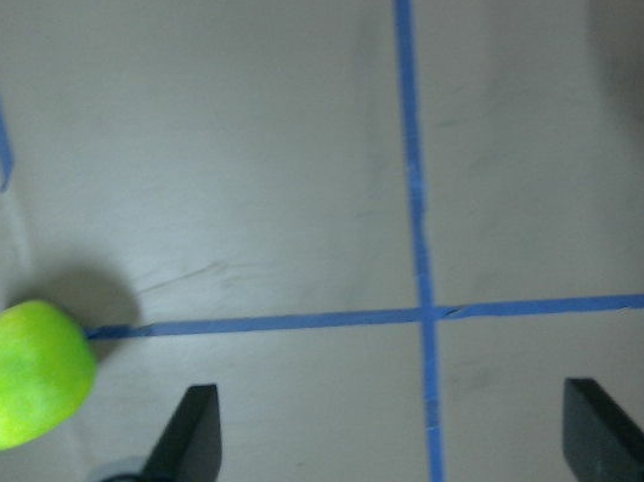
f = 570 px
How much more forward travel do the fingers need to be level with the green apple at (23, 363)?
~13.7 centimetres

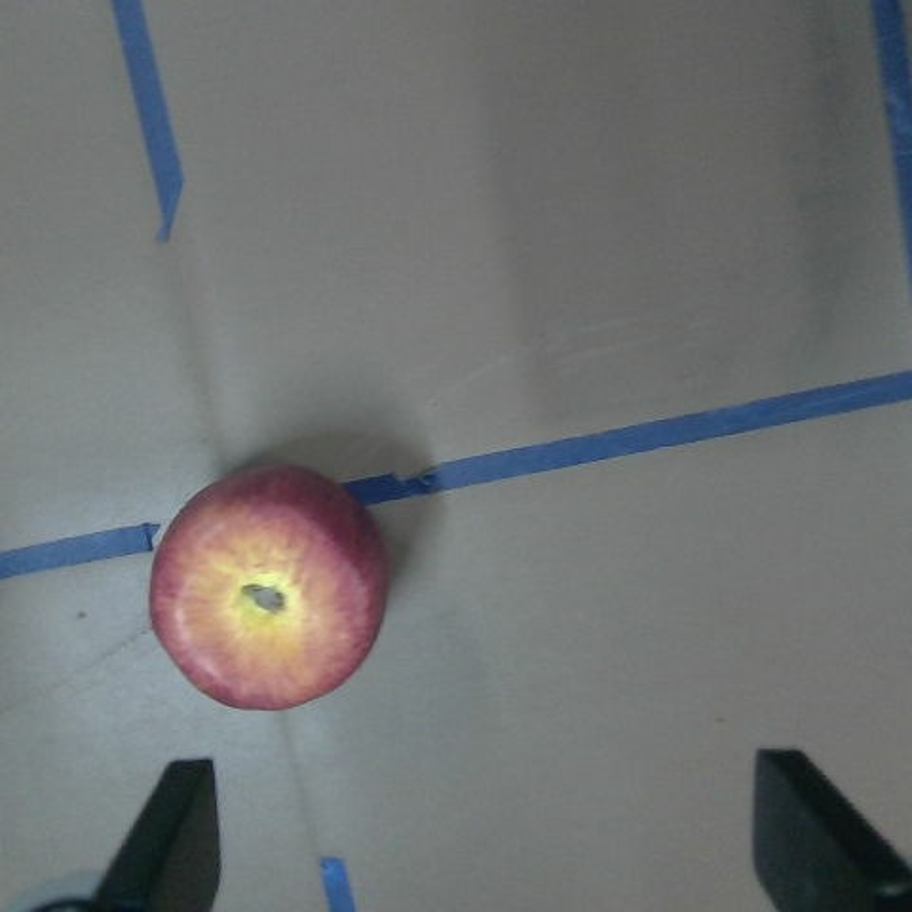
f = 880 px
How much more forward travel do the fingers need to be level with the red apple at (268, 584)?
~9.4 centimetres

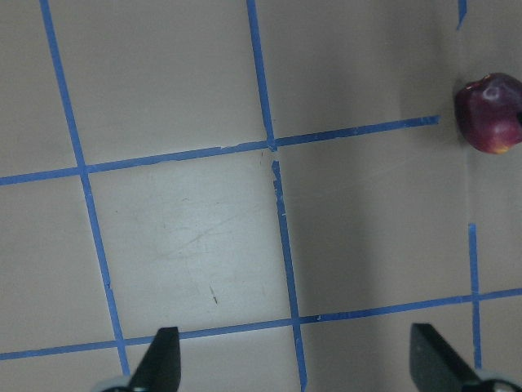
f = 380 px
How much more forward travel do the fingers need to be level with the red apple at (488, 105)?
~25.5 centimetres

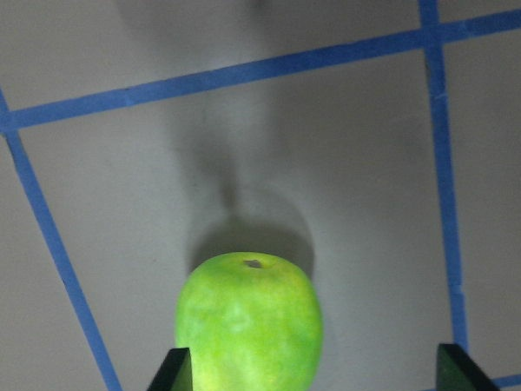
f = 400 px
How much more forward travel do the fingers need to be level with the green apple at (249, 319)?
~3.6 centimetres

